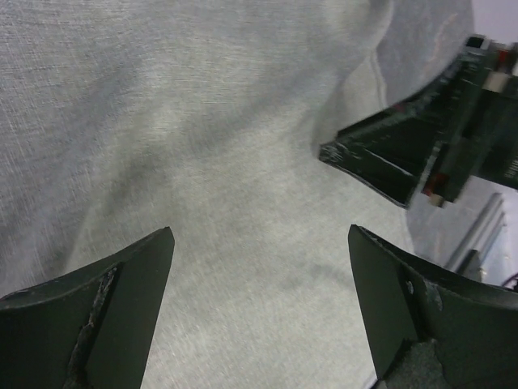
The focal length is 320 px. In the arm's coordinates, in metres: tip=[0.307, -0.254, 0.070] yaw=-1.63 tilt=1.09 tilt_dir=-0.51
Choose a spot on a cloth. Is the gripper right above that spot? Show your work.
Cloth: at (154, 113)
Going straight down, the gripper lands at: (198, 230)
Offset right in the picture ≈ -0.030 m
Offset up in the picture ≈ 0.066 m
Picture right, in the arm's axes = (cos(yaw), sin(yaw)) = (cos(-1.63), sin(-1.63)) = (-0.059, -0.998)
Picture up, in the arm's axes = (-sin(yaw), cos(yaw)) = (0.998, -0.059)
Move = offset right × picture right + offset up × picture up = -0.030 × (-0.059, -0.998) + 0.066 × (0.998, -0.059) = (0.068, 0.026) m
New position = tip + move = (0.307, -0.254) + (0.068, 0.026) = (0.375, -0.228) m
Length of the move = √(0.068² + 0.026²) = 0.073 m
Lined up (within 0.02 m)? 0.073 ≥ 0.02, so no
